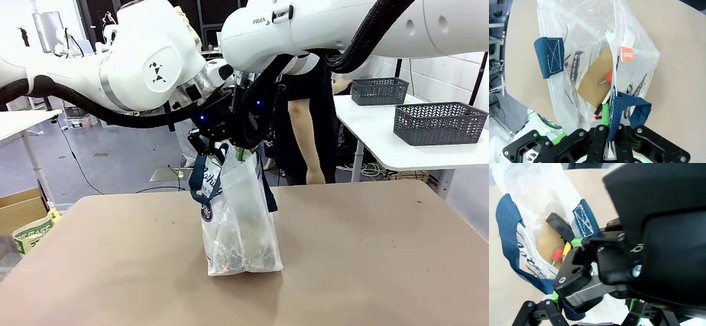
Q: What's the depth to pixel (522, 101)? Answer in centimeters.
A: Around 52.9 centimeters
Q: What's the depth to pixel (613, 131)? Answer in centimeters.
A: Around 9.9 centimeters
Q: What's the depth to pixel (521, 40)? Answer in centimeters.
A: Around 43.9 centimeters
